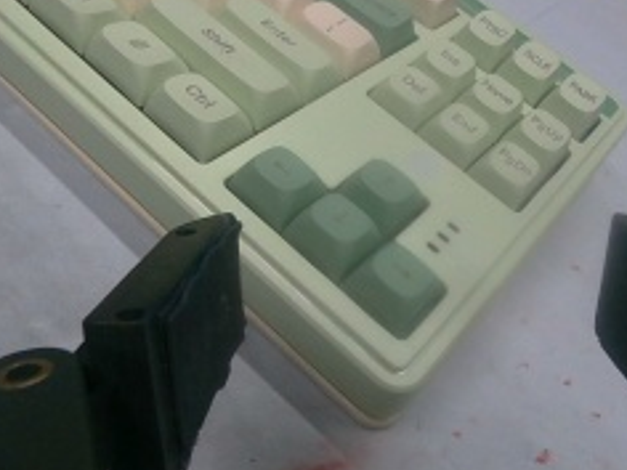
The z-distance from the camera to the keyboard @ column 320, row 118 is 0.164 metres.
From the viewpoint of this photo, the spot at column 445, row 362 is 0.154 metres away.
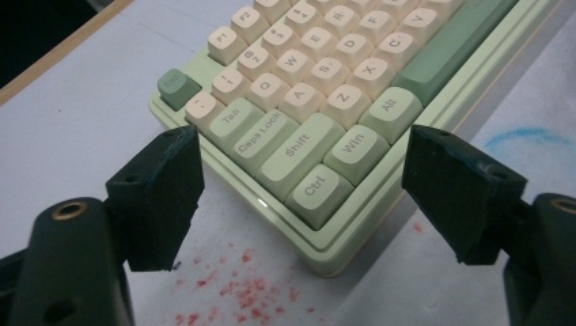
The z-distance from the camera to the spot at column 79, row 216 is 0.067 metres.
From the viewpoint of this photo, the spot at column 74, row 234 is 0.062 metres away.
